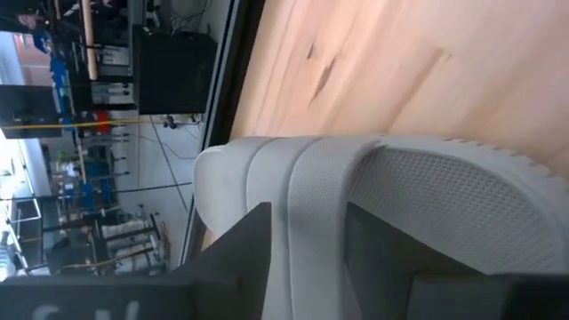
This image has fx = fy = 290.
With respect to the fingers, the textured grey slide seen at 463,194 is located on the right.
